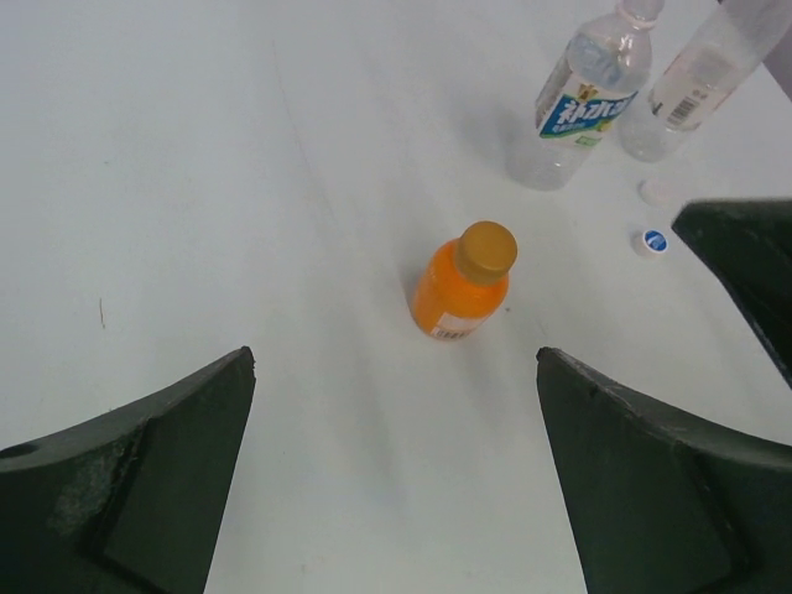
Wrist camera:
A person stands in front of the camera, facing it. Which of their hands, left or right, is nearer to the small white cap at (650, 241)?
left
If y coordinates were measured upward from the bottom edge of the photo, which of the orange bottle at (463, 287) or the slim bottle at (733, 42) would have the larger y?
the slim bottle
In image pixel coordinates, with x growing rightward, does the small white cap at (650, 241) have a larger x value than the orange bottle at (463, 287)?
yes
In the camera image, the orange bottle at (463, 287) is absent from which side of the slim bottle at (733, 42): right or left?
right
